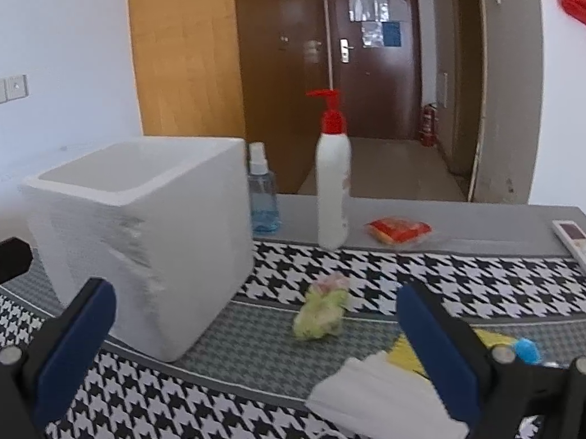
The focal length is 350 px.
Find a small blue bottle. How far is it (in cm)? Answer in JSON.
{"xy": [262, 184], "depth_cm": 47.2}
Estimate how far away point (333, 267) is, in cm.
39.8
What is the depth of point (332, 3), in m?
3.376
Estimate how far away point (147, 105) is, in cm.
168.0
